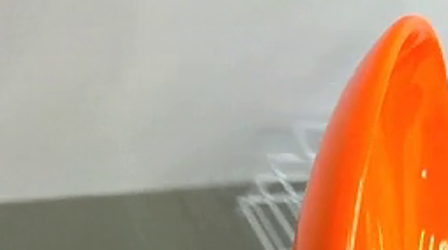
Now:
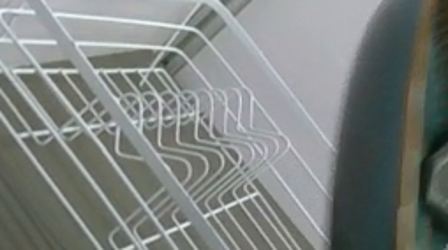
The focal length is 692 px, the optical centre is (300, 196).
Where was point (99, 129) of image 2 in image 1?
out of view
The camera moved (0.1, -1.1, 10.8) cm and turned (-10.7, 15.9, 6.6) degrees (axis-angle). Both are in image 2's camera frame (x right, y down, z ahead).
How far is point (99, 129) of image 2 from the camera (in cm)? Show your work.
Match in image 1: out of view, so can't triangulate
Estimated depth: about 60.6 cm
